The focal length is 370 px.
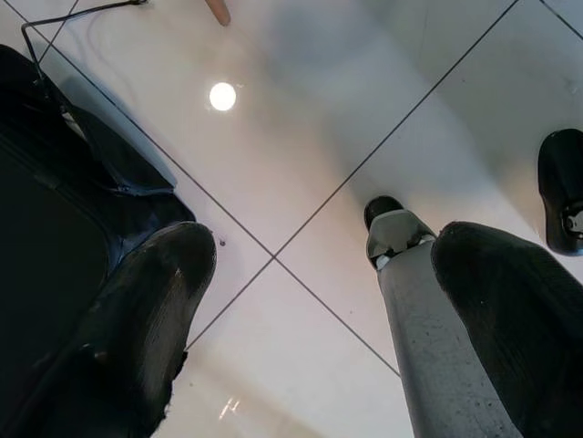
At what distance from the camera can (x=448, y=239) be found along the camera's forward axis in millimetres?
98

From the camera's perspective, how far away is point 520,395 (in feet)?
0.231

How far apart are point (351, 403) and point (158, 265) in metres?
0.747

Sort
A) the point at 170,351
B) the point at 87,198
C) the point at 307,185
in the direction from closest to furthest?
1. the point at 170,351
2. the point at 87,198
3. the point at 307,185

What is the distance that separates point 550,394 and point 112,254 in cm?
49.0

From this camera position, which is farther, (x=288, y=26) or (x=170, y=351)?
(x=288, y=26)

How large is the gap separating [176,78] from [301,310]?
483 mm

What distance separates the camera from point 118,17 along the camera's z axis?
2.120ft

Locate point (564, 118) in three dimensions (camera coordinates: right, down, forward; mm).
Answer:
(424, -161, 576)

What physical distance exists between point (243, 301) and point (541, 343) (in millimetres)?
681

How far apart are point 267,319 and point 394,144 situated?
40.0 centimetres

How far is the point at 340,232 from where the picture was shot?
2.174 feet

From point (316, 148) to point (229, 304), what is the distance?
0.341 meters

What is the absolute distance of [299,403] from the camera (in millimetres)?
738

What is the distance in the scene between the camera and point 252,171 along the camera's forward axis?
0.660m

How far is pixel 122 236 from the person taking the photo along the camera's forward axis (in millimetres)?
483

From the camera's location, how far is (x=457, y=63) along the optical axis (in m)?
0.584

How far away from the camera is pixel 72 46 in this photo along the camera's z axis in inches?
26.18

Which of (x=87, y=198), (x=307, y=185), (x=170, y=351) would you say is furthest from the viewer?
(x=307, y=185)

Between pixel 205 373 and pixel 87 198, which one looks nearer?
pixel 87 198

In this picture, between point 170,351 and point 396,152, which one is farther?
point 396,152

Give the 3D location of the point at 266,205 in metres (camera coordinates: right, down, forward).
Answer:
(-0.052, -0.026, 0.670)

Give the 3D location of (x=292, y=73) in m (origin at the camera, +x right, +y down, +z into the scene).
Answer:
(-0.004, -0.247, 0.622)
